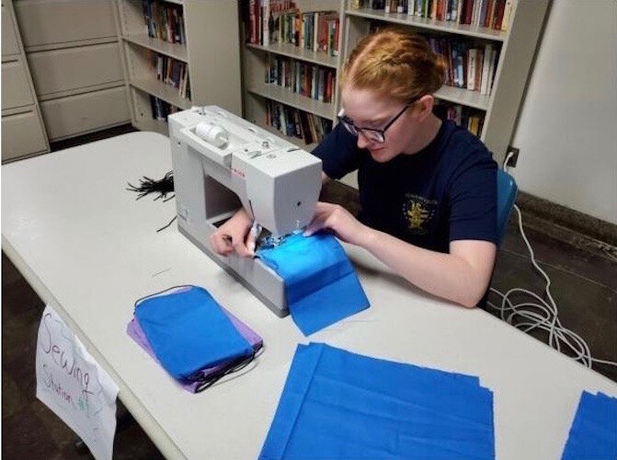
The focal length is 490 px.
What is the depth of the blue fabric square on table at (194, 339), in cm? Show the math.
Edge pixels: (172, 289), (212, 367)
Physical span ~ 16.0 cm
Span in the image = sqrt((212 - 172)**2 + (367 - 289)**2) = 88 px
Depth = focal length * physical span / span in the image = 490 * 16.0 / 88 = 89.1 cm
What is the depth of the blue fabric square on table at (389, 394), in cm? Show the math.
Edge pixels: (278, 400), (492, 400)
Physical span ~ 34.2 cm
Span in the image = 492 - 278 = 214 px
Depth = focal length * physical span / span in the image = 490 * 34.2 / 214 = 78.3 cm
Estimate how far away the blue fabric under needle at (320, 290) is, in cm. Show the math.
Edge pixels: (288, 234), (333, 324)
Physical span ~ 20.1 cm
Span in the image = sqrt((333 - 288)**2 + (324 - 234)**2) = 101 px
Depth = focal length * physical span / span in the image = 490 * 20.1 / 101 = 97.5 cm
